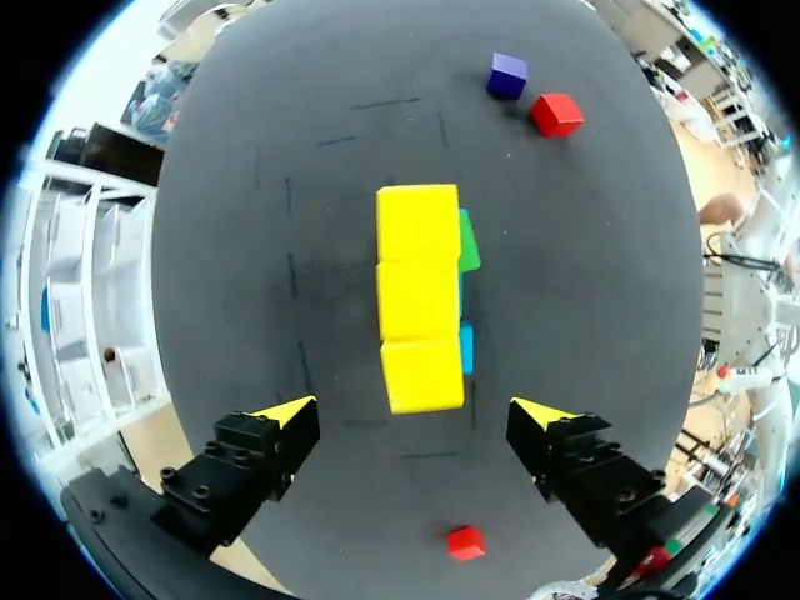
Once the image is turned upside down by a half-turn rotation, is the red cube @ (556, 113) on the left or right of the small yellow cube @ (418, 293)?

left

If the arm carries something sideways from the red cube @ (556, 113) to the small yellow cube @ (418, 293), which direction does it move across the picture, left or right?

left

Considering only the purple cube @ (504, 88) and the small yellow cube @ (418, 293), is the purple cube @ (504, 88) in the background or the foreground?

the background

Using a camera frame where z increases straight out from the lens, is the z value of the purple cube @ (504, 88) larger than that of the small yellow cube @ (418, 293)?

yes

